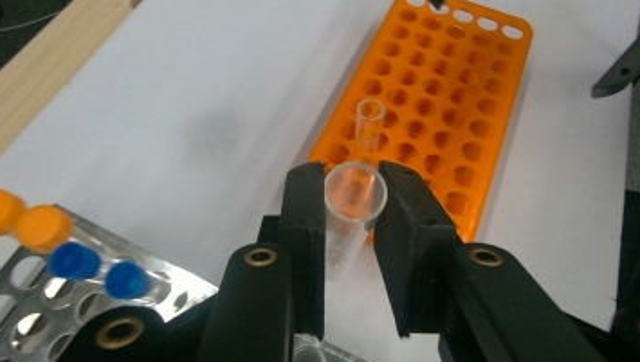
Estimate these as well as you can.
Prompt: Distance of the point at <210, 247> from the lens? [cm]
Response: 30.3 cm.

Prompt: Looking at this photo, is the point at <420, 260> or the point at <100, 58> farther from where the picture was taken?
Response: The point at <100, 58>.

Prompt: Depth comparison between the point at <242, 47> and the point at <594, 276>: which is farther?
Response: The point at <242, 47>.

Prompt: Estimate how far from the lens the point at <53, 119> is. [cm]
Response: 35.0 cm.

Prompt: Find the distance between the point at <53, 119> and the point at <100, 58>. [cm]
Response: 7.7 cm.

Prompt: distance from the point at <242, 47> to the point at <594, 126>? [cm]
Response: 33.9 cm.

